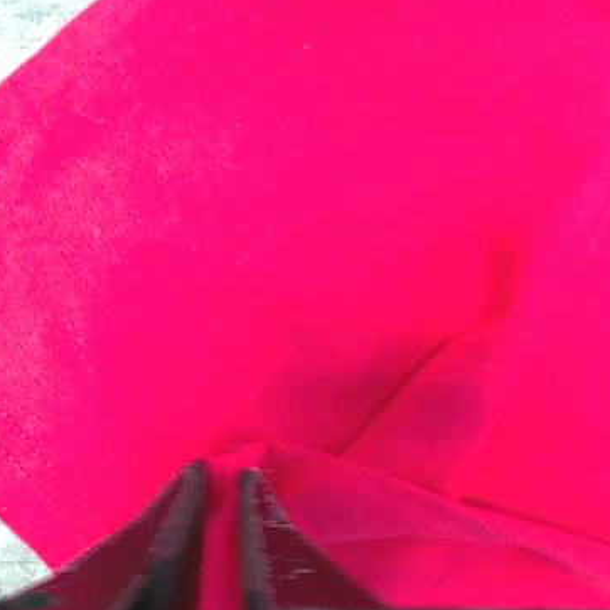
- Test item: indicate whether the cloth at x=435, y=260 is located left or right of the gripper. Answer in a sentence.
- Aligning the TCP with the cloth requires a shift to the right.
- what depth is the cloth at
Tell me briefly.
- Measured from the camera, the cloth is 171 millimetres away.
